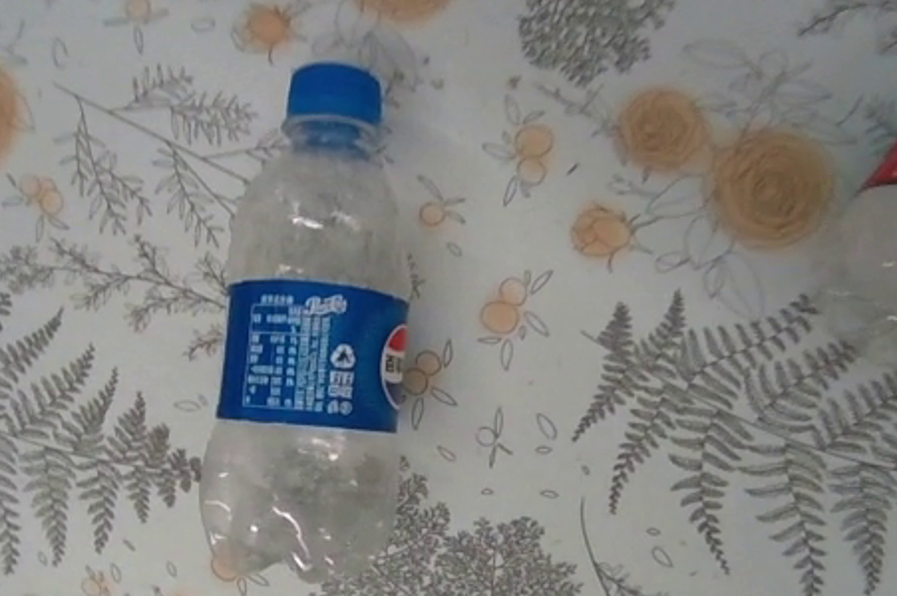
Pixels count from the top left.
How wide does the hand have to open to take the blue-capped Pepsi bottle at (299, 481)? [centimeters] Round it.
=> Around 5 cm
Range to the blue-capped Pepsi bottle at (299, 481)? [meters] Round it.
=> Around 0.23 m
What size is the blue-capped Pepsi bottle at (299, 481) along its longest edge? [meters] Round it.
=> Around 0.15 m
